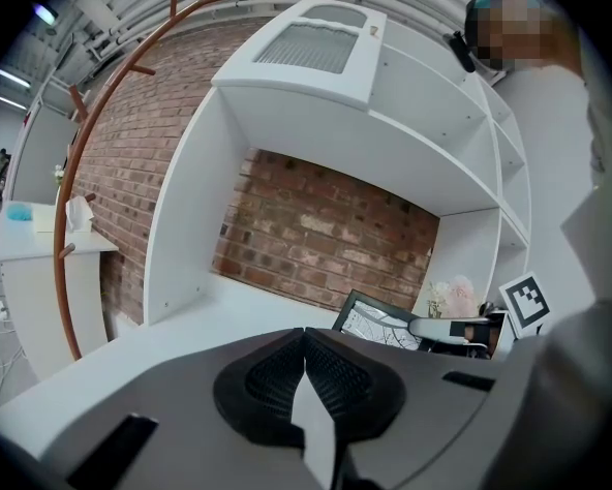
Distance of the spot at pixel (325,361) from camera < 15 centimetres?
Answer:
Yes.
Distance of the spot at pixel (272,154) from camera < 80 centimetres?
Answer:
Yes.
Distance of the spot at pixel (273,142) from camera < 81 centimetres?
Answer:
Yes.
Distance of the spot at pixel (210,227) from camera < 70 centimetres?
Answer:
Yes.
Distance of the spot at pixel (424,163) from camera < 20 centimetres?
Answer:
No.
Distance of the spot at pixel (232,244) from camera < 30 centimetres?
Answer:
No.
What's the distance to the spot at pixel (274,373) from the camera position? Spell it out.
Answer:
Seven centimetres.
Measure the spot at pixel (273,142) to the spot at pixel (274,373), straight line. Spell it out.
Answer:
Fifty centimetres.
